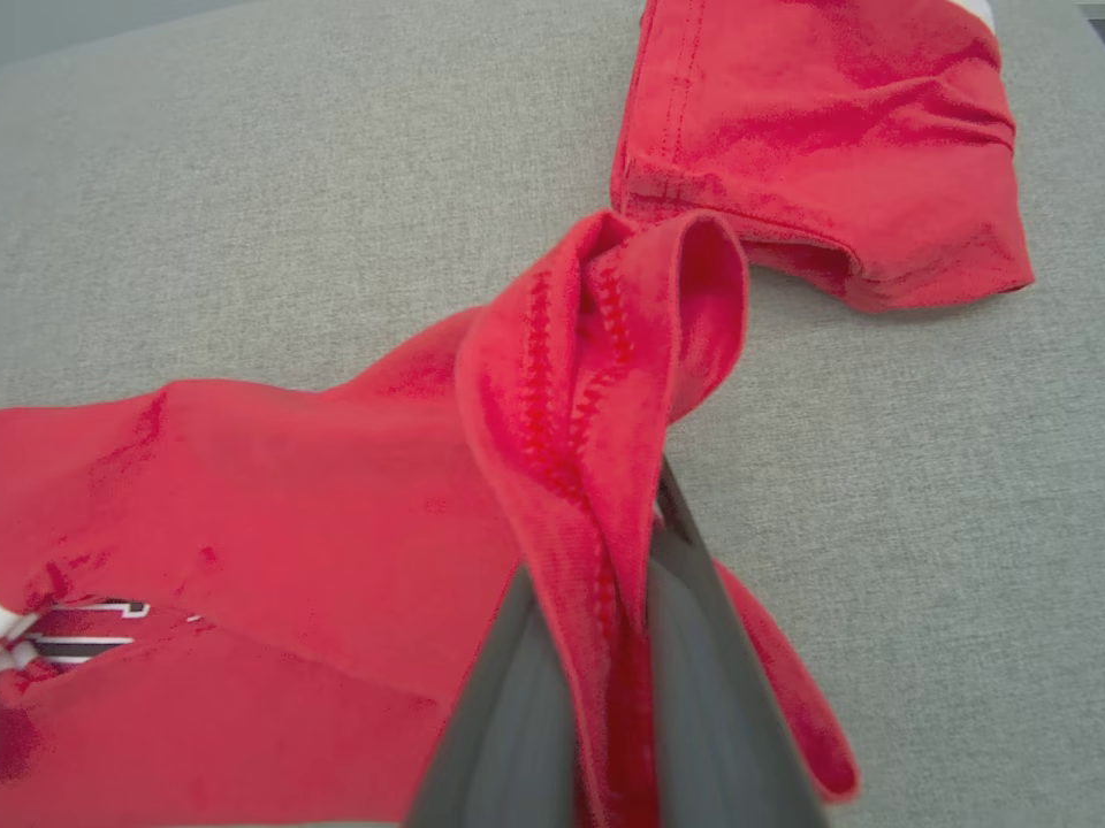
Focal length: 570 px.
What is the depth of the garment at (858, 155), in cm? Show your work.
True size: about 14.7 cm
Edge pixels: (616, 155), (1012, 155)
Apparent size = 1012 - 616 = 396 px
Distance from the camera = focal length * true size / apparent size = 570 * 14.7 / 396 = 21.2 cm
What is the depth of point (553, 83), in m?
0.270
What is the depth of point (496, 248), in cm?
23.9
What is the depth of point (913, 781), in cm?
18.0
